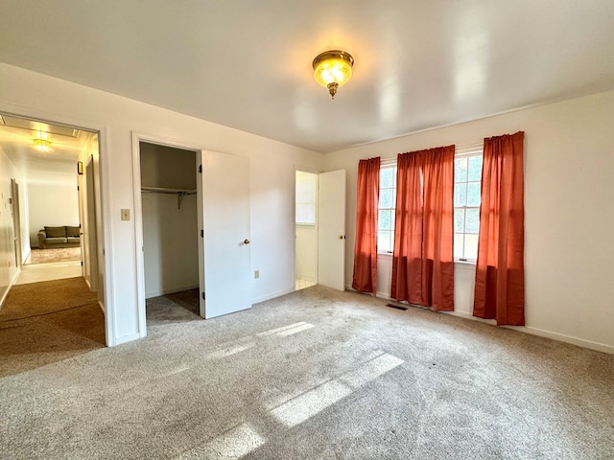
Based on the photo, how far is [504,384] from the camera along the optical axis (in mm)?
1989

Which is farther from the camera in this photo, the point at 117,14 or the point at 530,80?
the point at 530,80

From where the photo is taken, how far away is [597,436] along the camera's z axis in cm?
152

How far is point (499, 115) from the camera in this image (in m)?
2.99

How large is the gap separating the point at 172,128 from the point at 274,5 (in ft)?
6.65

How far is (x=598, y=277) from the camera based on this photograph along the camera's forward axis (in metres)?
2.50

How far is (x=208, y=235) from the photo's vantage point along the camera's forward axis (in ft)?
10.6

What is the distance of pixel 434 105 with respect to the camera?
108 inches

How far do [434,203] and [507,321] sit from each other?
160cm

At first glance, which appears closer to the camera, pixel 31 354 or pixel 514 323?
pixel 31 354

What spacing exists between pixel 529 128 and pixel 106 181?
14.6 feet

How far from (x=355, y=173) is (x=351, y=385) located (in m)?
3.28

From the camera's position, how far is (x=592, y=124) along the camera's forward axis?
250 cm

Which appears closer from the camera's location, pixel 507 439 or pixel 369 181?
pixel 507 439

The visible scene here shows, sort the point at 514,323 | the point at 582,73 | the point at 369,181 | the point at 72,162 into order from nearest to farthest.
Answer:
the point at 582,73, the point at 514,323, the point at 369,181, the point at 72,162

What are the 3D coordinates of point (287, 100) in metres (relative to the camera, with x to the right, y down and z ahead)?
(-0.20, -1.32, 2.61)

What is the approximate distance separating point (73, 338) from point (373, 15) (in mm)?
3882

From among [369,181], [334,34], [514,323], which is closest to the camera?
[334,34]

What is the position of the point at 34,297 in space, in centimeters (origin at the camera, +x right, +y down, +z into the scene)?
(-421, 104, 397)

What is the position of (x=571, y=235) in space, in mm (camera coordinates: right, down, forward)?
(2694, 54, 2627)

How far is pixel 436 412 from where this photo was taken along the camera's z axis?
170 cm

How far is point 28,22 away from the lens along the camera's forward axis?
157 cm

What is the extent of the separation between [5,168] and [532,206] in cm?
801
